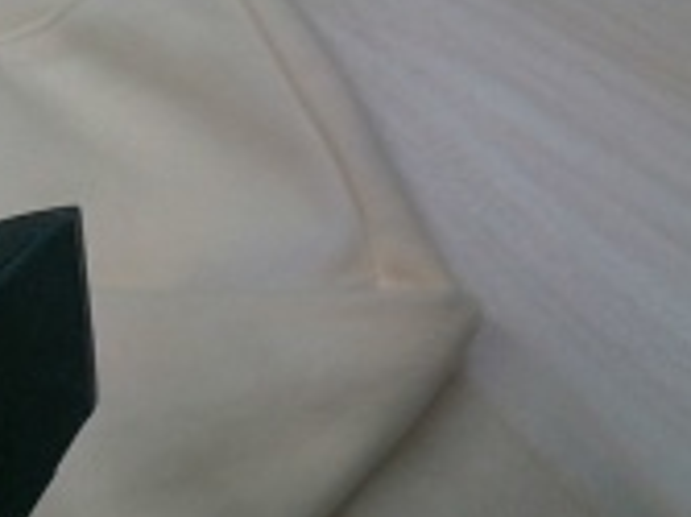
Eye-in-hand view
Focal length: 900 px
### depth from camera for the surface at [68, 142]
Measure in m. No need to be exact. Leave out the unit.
0.15

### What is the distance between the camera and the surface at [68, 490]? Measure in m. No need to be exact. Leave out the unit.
0.12

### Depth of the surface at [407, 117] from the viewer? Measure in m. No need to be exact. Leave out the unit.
0.16

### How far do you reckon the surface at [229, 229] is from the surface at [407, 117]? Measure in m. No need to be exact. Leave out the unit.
0.04

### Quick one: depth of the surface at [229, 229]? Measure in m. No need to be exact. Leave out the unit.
0.15

